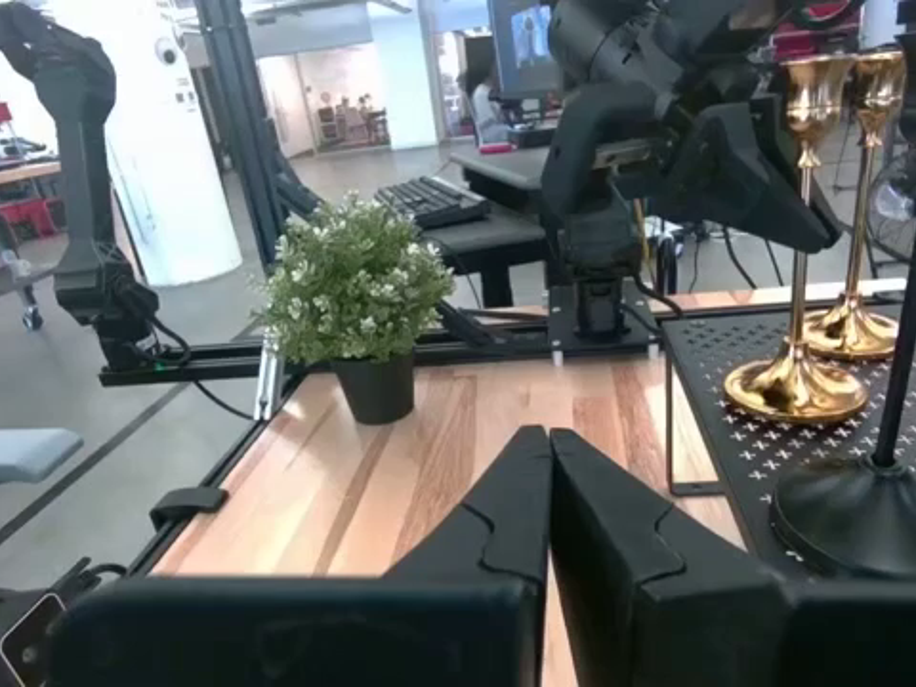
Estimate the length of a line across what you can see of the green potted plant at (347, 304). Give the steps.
True size ~ 14.2 cm
Edges: (270, 279), (422, 330)
Apparent size = sqrt((422 - 270)**2 + (330 - 279)**2) = 160 px
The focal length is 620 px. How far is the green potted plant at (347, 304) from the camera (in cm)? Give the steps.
Distance = focal length * true size / apparent size = 620 * 14.2 / 160 = 55.0 cm
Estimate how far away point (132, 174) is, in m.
3.545
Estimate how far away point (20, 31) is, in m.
0.658
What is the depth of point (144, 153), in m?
3.526
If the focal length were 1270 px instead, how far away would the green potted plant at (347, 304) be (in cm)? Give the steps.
Distance = focal length * true size / apparent size = 1270 * 14.2 / 160 = 112.7 cm
